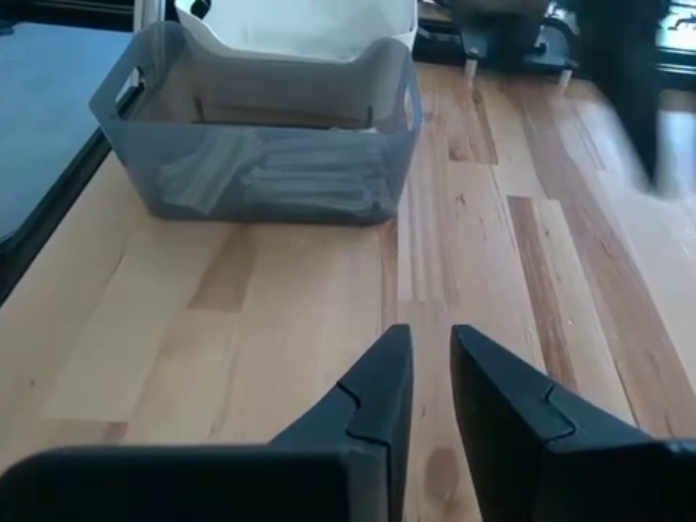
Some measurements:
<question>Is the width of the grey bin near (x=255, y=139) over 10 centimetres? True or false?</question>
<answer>True.</answer>
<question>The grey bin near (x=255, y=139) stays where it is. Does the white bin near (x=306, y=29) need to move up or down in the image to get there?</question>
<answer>Down.</answer>
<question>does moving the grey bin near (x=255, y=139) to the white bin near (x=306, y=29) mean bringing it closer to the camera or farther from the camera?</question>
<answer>Farther.</answer>
